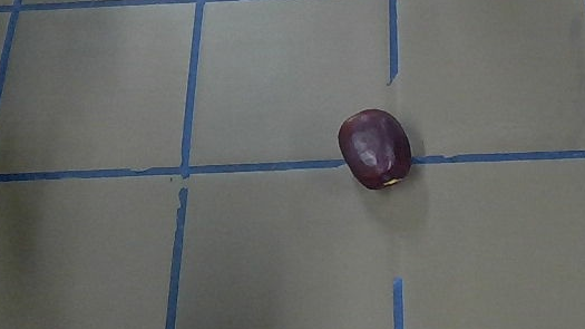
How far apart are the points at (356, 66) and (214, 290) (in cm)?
31.4
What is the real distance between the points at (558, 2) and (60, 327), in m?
0.685
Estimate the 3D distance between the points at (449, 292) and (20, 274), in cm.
46.7
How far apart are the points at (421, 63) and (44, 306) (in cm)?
50.5
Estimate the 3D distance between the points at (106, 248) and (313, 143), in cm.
25.8
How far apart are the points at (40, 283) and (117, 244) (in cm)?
8.9
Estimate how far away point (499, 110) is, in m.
0.901
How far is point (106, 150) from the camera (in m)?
0.908
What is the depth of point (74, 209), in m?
0.880
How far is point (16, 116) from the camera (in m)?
0.939
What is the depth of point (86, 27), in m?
0.986
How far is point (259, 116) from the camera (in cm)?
91.6
